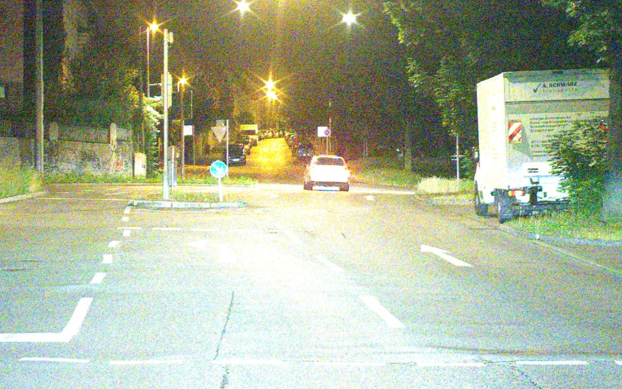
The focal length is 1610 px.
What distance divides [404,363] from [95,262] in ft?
32.3

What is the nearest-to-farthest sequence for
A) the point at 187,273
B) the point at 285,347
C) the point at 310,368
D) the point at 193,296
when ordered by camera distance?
the point at 310,368
the point at 285,347
the point at 193,296
the point at 187,273

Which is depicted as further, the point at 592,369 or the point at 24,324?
the point at 24,324

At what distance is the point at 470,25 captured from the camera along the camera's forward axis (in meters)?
44.4

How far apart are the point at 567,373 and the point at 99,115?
61.8 m

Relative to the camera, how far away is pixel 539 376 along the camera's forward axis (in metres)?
11.0

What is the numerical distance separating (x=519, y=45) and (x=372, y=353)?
3100 cm

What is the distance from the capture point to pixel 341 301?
16324mm

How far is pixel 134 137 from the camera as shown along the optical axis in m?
74.1

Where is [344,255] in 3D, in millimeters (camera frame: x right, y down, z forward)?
(465, 852, 22657)

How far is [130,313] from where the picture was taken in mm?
14918

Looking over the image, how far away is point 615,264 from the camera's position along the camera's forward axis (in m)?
21.8

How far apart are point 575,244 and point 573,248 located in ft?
4.00

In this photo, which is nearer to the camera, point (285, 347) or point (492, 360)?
point (492, 360)

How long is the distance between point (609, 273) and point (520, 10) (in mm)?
22860

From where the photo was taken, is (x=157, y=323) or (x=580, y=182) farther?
(x=580, y=182)

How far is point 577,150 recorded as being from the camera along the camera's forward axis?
96.7 feet

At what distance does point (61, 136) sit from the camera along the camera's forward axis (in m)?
69.7

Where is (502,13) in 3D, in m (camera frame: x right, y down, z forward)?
(5.02, -4.71, 42.41)

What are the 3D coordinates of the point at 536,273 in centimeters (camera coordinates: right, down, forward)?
(287, 100, 2061)

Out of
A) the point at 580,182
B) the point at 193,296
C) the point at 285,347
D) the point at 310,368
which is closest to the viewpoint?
the point at 310,368

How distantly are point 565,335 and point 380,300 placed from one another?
324 cm

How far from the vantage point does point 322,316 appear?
49.2ft
